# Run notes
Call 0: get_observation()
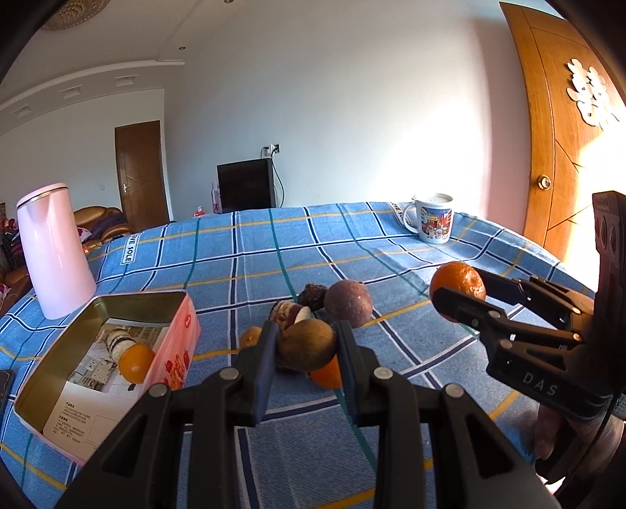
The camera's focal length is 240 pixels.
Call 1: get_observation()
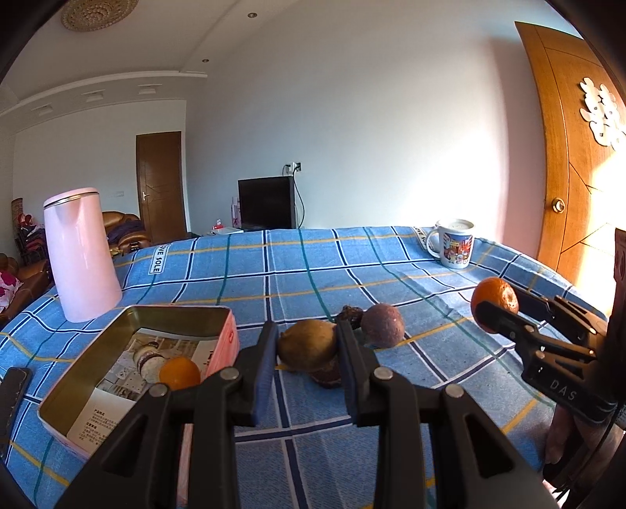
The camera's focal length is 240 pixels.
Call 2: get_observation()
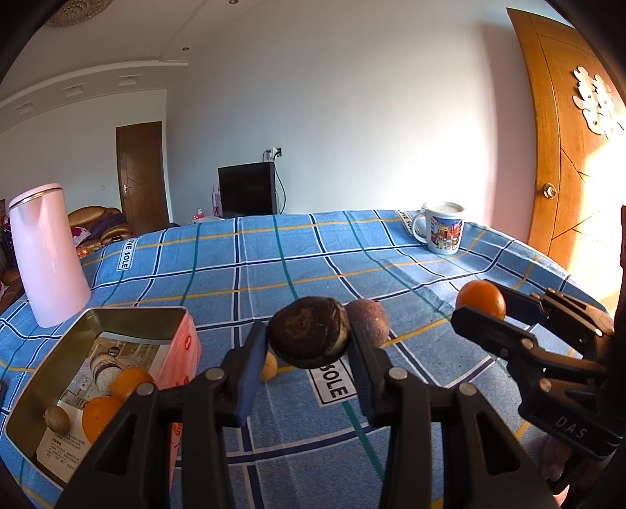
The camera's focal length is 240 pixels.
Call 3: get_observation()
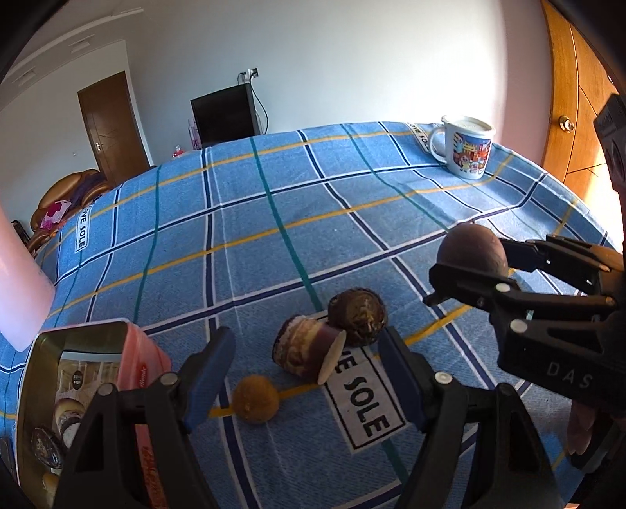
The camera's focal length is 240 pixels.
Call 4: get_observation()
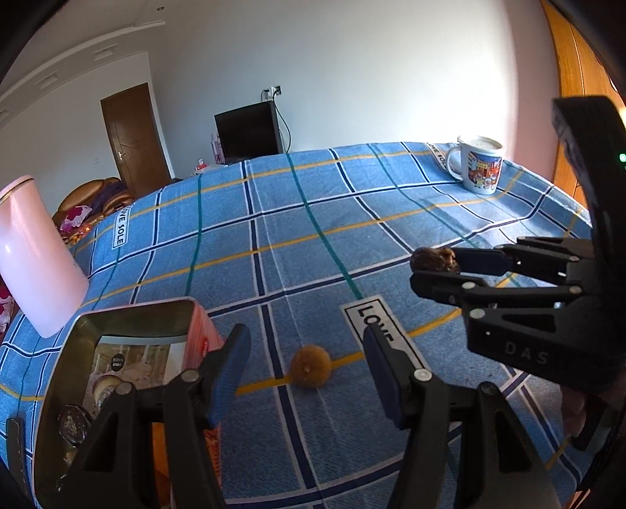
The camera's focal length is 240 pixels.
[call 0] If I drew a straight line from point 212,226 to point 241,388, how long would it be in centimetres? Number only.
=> 44
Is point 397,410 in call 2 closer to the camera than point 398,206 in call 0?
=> Yes
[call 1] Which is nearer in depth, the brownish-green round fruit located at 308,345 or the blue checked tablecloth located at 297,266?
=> brownish-green round fruit
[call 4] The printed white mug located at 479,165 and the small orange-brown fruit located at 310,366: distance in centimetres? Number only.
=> 42
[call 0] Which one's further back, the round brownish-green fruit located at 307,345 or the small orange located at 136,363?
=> small orange
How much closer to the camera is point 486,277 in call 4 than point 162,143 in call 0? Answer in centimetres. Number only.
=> 315
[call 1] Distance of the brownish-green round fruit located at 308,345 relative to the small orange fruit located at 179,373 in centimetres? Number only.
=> 14
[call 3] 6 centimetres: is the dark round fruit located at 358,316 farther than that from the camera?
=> Yes
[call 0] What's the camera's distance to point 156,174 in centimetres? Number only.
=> 345
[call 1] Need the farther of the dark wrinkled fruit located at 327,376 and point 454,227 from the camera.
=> point 454,227
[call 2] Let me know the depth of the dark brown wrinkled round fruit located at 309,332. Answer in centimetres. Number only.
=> 11
